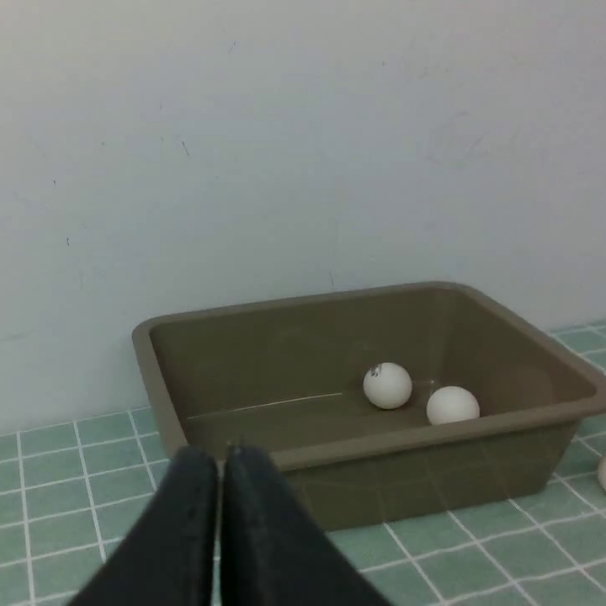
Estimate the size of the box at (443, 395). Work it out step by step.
Actual size ≈ 30.7 cm
Endpoints: (161, 436), (603, 373)
Size in pixels = √((603 - 161)² + (436 - 373)²) = 446 px
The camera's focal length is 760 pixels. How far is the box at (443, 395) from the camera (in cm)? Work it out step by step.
Distance = focal length × actual size / size in pixels = 760 × 30.7 / 446 = 52.3 cm
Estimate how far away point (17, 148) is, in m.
0.56
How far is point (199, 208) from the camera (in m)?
0.62
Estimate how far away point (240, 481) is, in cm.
10.1
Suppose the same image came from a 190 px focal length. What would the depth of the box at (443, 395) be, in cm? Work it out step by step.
Distance = focal length × actual size / size in pixels = 190 × 30.7 / 446 = 13.1 cm
